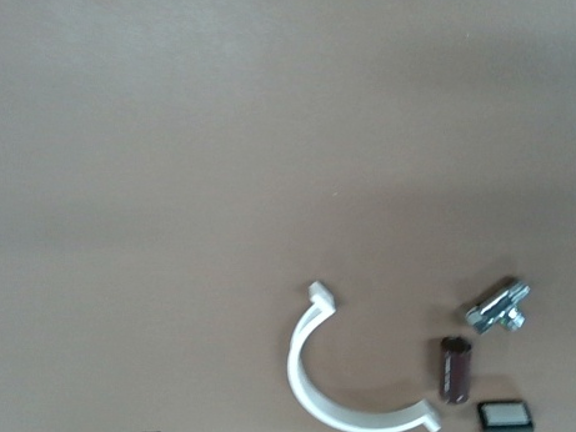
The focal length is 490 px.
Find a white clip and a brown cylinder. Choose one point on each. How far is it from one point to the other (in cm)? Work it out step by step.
White clip: at (317, 402), depth ≈ 48.8 cm
Brown cylinder: at (456, 368), depth ≈ 45.1 cm
Gap across the image ≈ 13.7 cm
Depth gap = 48.8 − 45.1 = 3.7 cm
Straight-line distance = √(gap across the image² + depth gap²) = √(13.7² + 3.7²) = 14.2 cm
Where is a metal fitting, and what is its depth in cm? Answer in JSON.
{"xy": [497, 305], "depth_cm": 43.2}
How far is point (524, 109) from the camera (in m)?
0.372
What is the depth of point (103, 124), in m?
0.383
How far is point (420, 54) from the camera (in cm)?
35.6
